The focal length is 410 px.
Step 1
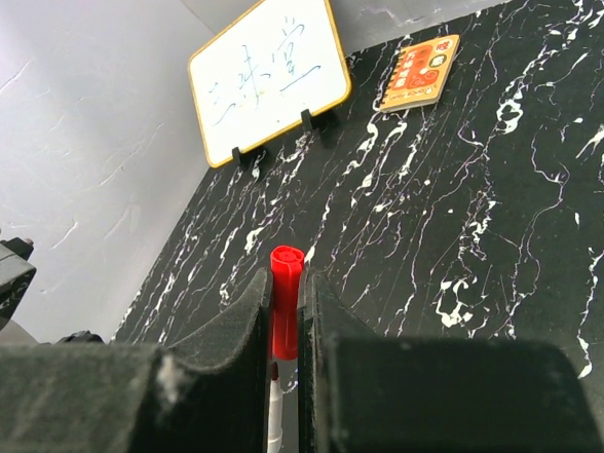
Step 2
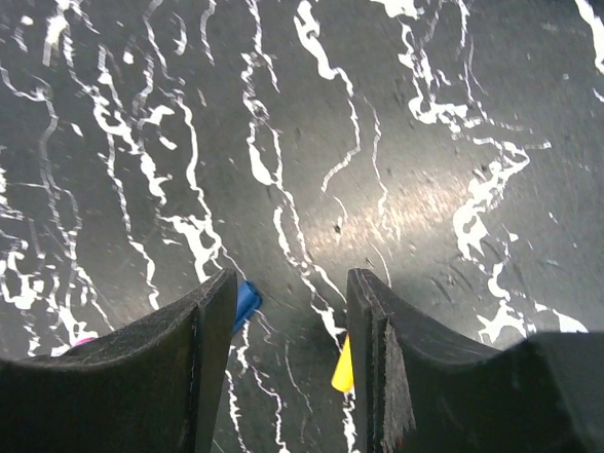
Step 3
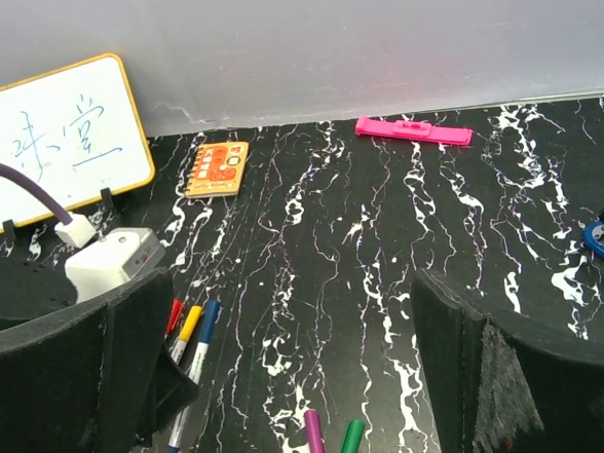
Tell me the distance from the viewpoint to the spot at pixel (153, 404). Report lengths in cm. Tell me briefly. Approximately 30.6 cm.
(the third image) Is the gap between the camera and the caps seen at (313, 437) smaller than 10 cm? No.
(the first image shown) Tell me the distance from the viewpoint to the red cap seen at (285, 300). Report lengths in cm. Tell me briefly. Around 14.1 cm.
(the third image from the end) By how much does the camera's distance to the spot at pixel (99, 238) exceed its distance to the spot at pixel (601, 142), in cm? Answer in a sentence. It's 39.8 cm farther away.
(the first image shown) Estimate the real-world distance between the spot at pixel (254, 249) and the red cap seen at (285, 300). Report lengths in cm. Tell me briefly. Looks like 40.9 cm.
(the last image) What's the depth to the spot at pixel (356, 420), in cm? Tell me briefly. 35.1 cm or so.
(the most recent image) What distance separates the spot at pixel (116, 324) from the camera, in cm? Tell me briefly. About 10.3 cm.
